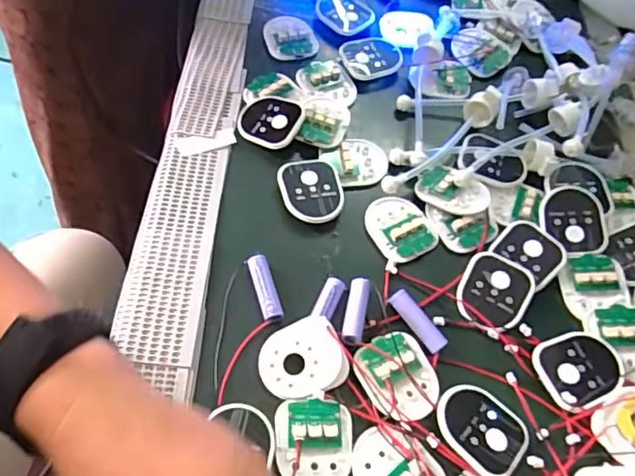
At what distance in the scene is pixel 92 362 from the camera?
0.849 ft

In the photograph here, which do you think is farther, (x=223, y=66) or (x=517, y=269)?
(x=223, y=66)

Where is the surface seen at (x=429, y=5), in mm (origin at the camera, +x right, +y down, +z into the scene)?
(121, -252, 601)

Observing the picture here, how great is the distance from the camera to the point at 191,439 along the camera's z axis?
0.26 metres

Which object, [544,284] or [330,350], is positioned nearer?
[330,350]

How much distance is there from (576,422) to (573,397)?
0.02 m

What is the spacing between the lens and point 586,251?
0.45 m

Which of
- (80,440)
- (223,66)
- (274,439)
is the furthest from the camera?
(223,66)

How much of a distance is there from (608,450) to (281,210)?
0.918 feet

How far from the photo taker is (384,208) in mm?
454

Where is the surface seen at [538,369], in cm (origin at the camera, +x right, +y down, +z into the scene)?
(15.5, 9.3, 39.6)

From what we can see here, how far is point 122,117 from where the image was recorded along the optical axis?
626mm

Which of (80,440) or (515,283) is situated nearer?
(80,440)

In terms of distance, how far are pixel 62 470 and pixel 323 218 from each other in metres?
0.26

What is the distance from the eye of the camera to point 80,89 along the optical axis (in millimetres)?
608

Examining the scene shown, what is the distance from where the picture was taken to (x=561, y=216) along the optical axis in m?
0.46

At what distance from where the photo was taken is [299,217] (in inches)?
17.28

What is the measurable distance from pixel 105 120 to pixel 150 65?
0.347 feet

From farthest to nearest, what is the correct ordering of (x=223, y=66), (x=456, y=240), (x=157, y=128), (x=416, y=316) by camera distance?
(x=157, y=128) → (x=223, y=66) → (x=456, y=240) → (x=416, y=316)

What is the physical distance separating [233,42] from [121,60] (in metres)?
0.13

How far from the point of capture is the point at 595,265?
17.25 inches

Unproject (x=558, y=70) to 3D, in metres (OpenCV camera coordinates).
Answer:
(0.222, -0.155, 0.518)

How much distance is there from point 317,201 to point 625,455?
27.1 centimetres
